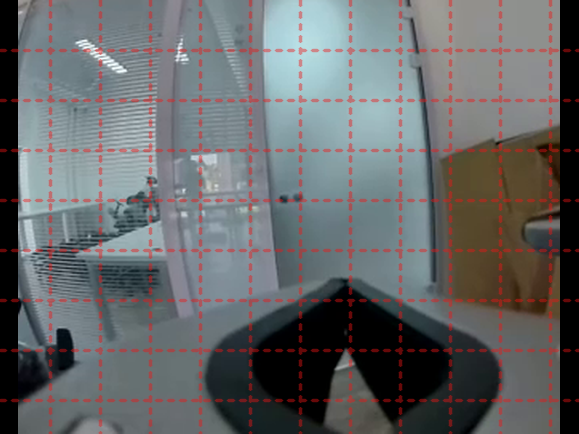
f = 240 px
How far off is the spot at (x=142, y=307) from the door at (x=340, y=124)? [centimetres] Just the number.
129.6
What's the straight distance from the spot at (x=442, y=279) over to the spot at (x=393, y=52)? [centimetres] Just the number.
128.1
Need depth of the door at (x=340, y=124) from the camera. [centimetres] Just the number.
103.9
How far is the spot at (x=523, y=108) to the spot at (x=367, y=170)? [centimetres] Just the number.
78.8
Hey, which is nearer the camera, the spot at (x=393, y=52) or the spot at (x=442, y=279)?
spot at (x=393, y=52)
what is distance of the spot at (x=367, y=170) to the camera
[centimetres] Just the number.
108.7
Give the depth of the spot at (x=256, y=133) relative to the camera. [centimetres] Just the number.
101.4
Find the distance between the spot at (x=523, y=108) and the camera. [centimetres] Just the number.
66.2
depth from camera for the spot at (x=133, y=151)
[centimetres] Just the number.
98.1
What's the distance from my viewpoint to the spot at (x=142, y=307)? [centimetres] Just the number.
111.3
